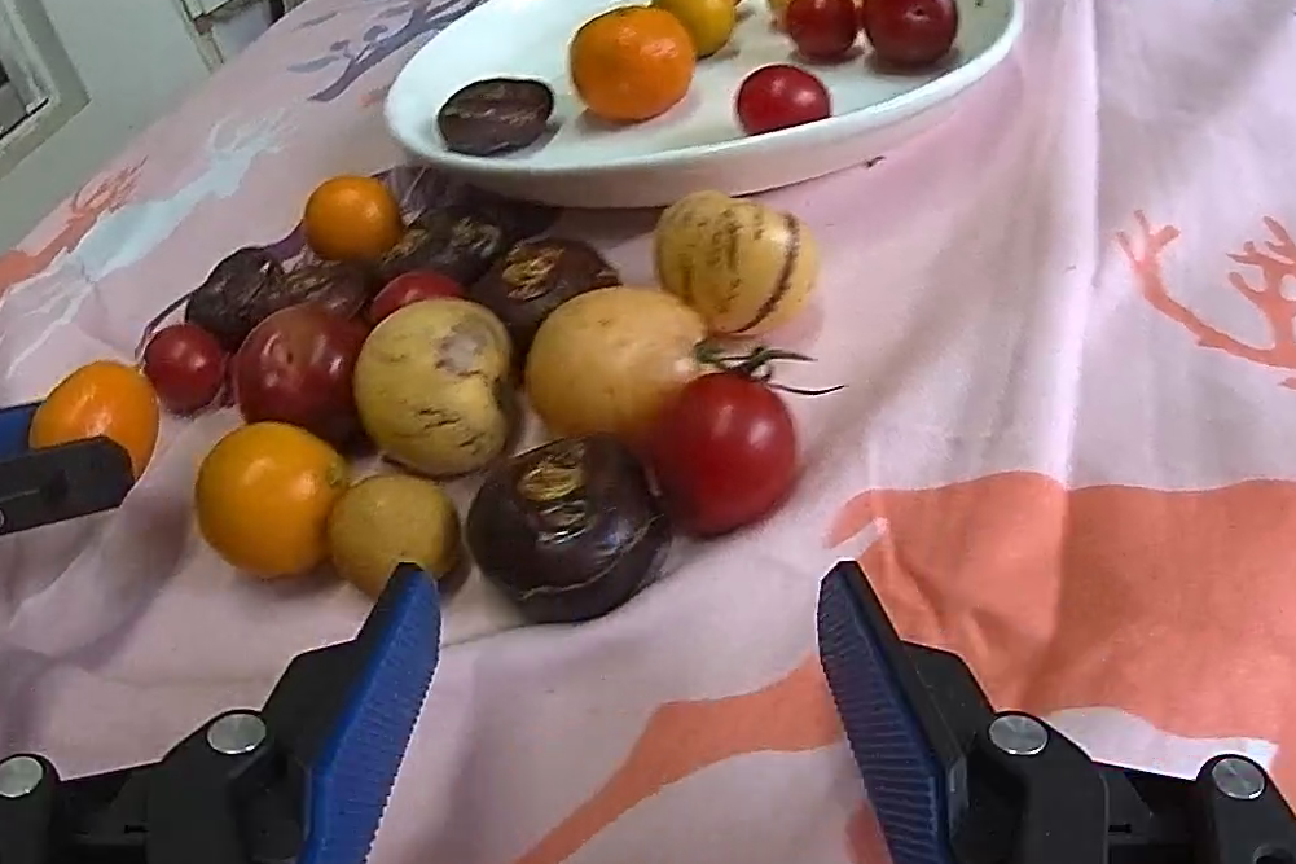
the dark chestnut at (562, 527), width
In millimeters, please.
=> Approximately 37 mm.
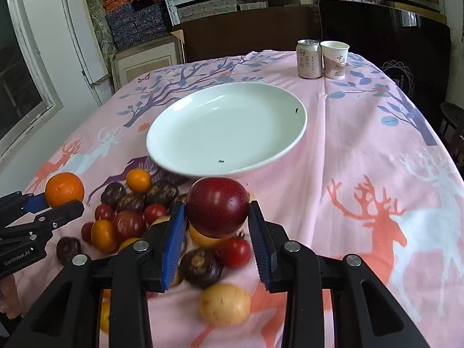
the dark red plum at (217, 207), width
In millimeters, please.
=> Approximately 36 mm.
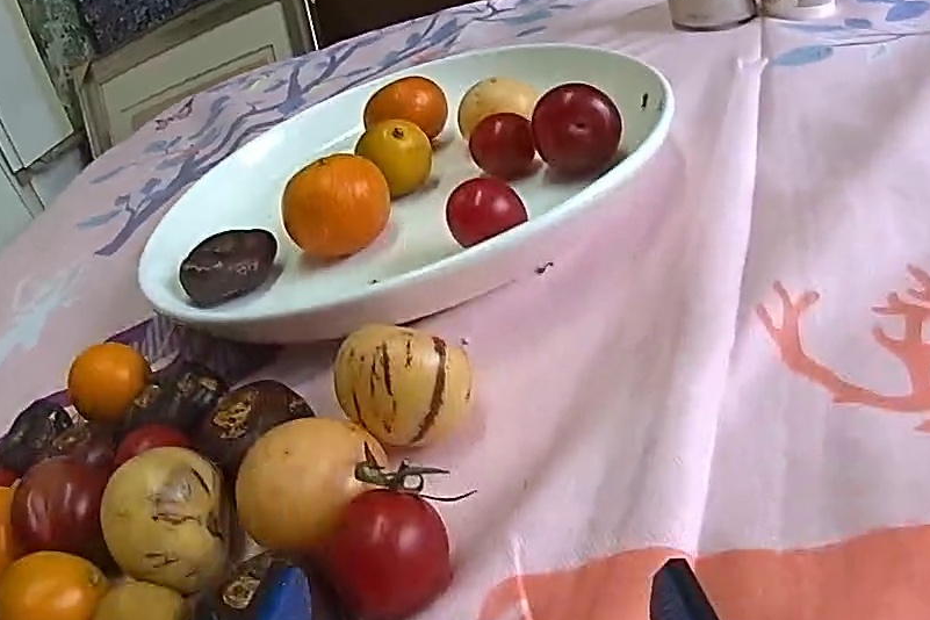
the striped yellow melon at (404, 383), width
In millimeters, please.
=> Approximately 40 mm.
